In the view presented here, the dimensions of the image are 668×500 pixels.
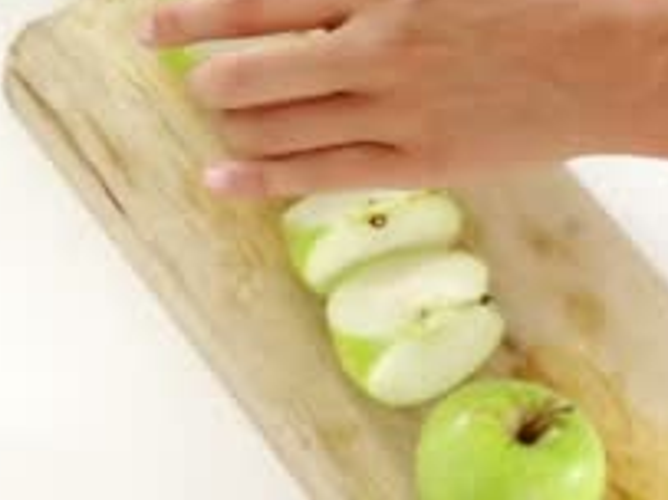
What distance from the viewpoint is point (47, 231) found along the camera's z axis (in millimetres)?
1003

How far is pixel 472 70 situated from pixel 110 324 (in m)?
0.23

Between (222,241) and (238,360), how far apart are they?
0.07 m

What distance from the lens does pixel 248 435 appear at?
974 mm

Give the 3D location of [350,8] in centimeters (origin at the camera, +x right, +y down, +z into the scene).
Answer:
(1, -12, 95)

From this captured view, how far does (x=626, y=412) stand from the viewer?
99cm

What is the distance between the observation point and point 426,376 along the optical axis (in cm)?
95

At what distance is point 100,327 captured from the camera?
0.98 m

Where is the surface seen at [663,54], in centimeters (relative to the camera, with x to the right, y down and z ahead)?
(15, -9, 88)

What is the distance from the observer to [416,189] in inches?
38.4

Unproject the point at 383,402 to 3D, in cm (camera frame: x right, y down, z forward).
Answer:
(2, 8, 96)

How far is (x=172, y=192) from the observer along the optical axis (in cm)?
101

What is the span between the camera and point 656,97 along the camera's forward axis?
88cm

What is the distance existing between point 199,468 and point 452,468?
0.14m

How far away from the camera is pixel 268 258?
100 cm

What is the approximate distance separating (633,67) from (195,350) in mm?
271

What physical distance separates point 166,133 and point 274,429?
0.58 ft

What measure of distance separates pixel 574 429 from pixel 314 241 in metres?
0.16
